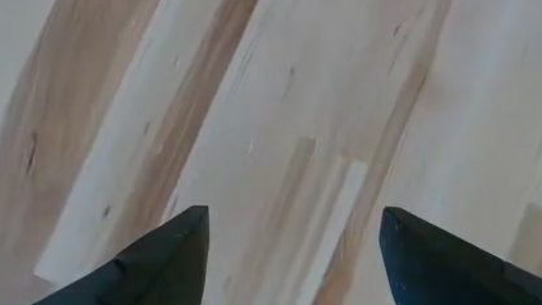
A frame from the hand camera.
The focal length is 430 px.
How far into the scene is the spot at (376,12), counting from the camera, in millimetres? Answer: 225 mm.
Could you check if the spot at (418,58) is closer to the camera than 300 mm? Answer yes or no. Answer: Yes.
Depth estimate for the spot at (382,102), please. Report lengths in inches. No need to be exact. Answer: 9 in.
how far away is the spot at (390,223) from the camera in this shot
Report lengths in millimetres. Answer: 102 mm.
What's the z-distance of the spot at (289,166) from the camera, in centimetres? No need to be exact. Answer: 22 cm.
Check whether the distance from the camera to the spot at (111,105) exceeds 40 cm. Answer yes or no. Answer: No.
